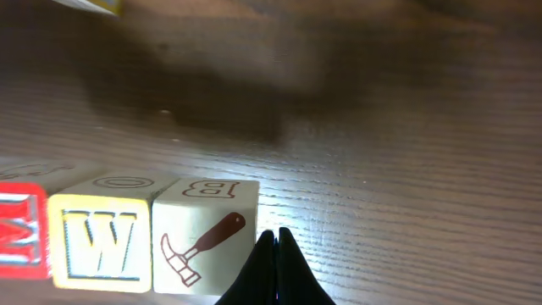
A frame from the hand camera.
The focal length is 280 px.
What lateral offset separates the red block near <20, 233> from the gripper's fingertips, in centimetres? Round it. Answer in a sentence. The side offset from the fingertips to the red block near <20, 233> works out to 8 cm to the left.
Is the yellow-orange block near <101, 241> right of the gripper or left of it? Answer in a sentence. The lateral correction needed for the yellow-orange block near <101, 241> is to the left.
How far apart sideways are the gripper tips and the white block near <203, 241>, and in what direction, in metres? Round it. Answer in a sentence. The sideways correction needed to align the end effector with the white block near <203, 241> is 0.02 m to the left.
